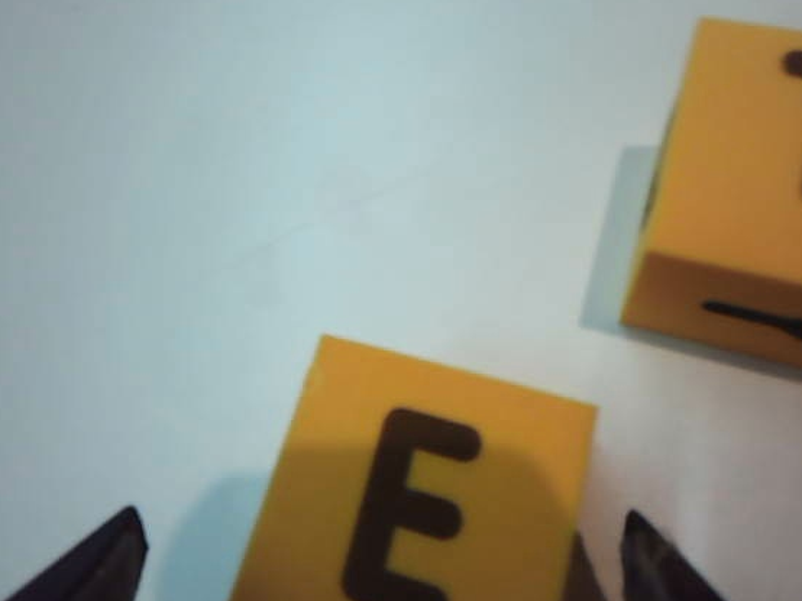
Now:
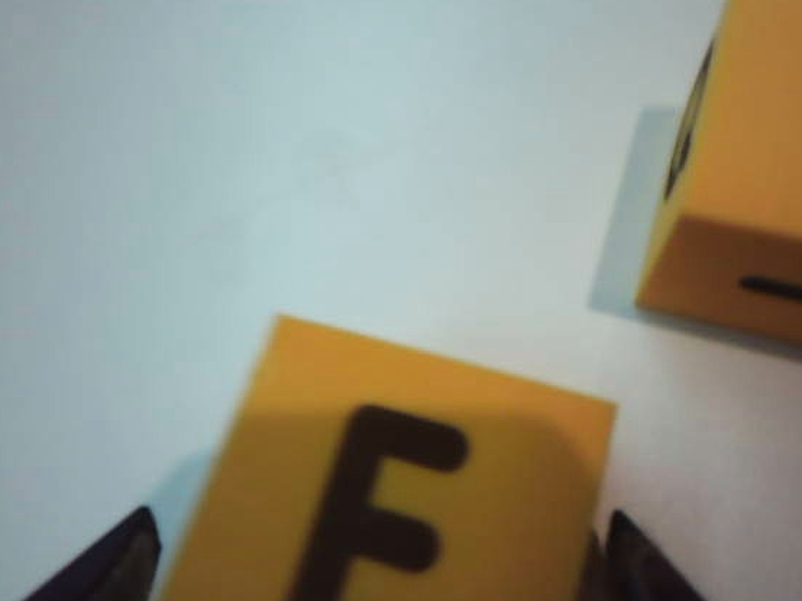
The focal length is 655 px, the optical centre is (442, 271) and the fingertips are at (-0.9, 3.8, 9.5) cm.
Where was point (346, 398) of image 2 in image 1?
[382, 404]
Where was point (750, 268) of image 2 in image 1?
[710, 295]
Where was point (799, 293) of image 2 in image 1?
[752, 315]
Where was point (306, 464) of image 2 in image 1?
[352, 456]
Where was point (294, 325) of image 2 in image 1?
[337, 343]
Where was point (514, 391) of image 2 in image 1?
[516, 397]
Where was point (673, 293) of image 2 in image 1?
[650, 314]
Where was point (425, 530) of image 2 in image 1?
[450, 507]
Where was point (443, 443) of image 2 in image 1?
[461, 439]
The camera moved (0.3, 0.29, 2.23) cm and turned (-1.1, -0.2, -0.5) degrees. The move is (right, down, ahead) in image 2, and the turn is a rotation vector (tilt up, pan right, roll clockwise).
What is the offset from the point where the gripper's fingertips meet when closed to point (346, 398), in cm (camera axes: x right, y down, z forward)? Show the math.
Match in image 1: (382, 404)
Lens distortion: small
Without the rotation = (382, 404) rotated by (1.1, 0.2, 0.5) degrees = (383, 390)
Parallax in x = 383 - 346 = 37 px
Pixels from centre = 383 - 442 = -59 px
Depth = (focal length * move right - pixels from centre * move ahead) / parallax = (655 * 0.3 - (-59) * 2.23) / 37 = (196.5 - (-131.57)) / 37 = 328.07 / 37 = 8.9 cm
Right of the camera = (x - centre x) * depth / focal length = (346 - 442) * 8.9 / 655 = -1.3 cm
Down from the camera = (y - centre y) * depth / focal length = (398 - 271) * 8.9 / 655 = 1.7 cm
From the fingertips = (right, down, depth) - fingertips = (-1.3, 1.7, 8.9) - (-0.9, 3.8, 9.5) = (-0.4, -2.1, -0.6) cm
Between the fingers? no
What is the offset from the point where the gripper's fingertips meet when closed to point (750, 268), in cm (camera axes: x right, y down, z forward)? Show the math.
Match in image 1: (710, 295)
Lens distortion: small
Without the rotation = (710, 295) rotated by (1.1, 0.2, 0.5) degrees = (712, 285)
Parallax in x = 712 - 750 = -38 px
Pixels from centre = 712 - 442 = 270 px
Depth = (focal length * move right - pixels from centre * move ahead) / parallax = (655 * 0.3 - 270 * 2.23) / (-38) = (196.5 - 602.1) / (-38) = -405.6 / (-38) = 10.7 cm
Right of the camera = (x - centre x) * depth / focal length = (750 - 442) * 10.7 / 655 = 5.0 cm
Down from the camera = (y - centre y) * depth / focal length = (268 - 271) * 10.7 / 655 = 0.0 cm
From the fingertips = (right, down, depth) - fingertips = (5.0, 0.0, 10.7) - (-0.9, 3.8, 9.5) = (5.9, -3.8, 1.2) cm
Between the fingers? no
